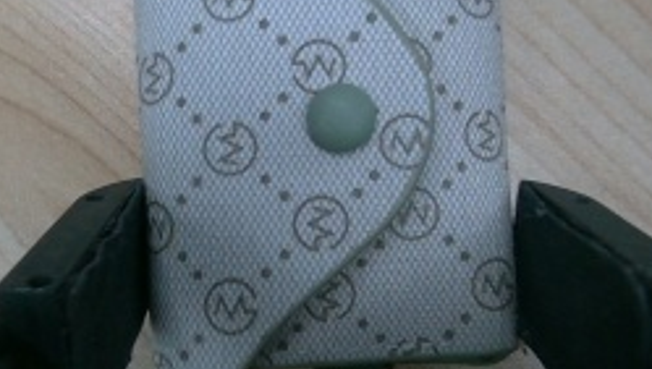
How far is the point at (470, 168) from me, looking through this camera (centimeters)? Around 8.3cm.
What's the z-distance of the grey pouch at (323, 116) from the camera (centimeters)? The camera is 7.7cm from the grey pouch at (323, 116).
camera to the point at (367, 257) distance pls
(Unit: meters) The camera is 0.081m from the point at (367, 257).
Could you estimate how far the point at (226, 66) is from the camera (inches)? It's 3.1in away.
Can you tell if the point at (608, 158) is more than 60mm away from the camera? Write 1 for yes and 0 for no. 1
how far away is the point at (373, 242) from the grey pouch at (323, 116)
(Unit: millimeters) Close to 19mm.
